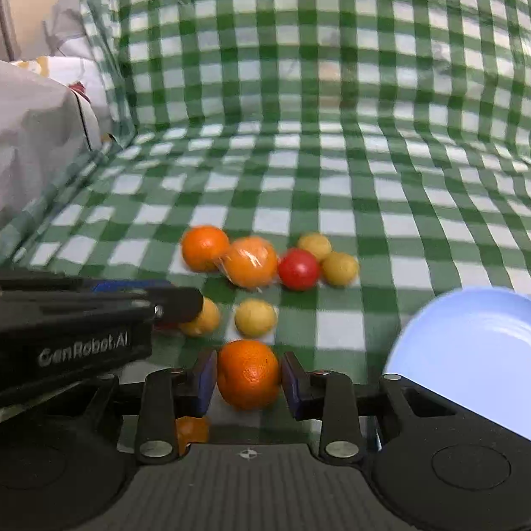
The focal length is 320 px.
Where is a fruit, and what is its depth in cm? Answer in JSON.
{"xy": [255, 317], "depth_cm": 20.1}
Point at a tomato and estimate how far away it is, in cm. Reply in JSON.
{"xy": [298, 268], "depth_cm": 22.9}
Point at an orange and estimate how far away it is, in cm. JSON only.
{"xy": [248, 370], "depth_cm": 12.9}
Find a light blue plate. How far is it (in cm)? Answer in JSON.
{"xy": [492, 349], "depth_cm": 17.1}
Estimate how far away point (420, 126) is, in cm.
41.0
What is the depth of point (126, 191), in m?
0.342
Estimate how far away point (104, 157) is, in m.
0.426
